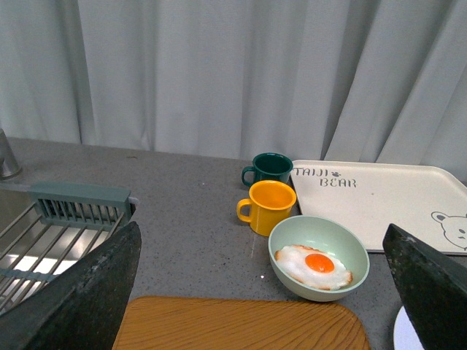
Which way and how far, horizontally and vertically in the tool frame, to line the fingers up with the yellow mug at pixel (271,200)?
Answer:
right: 58 millimetres, down: 218 millimetres
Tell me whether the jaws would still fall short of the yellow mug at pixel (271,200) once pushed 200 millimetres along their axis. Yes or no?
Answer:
yes
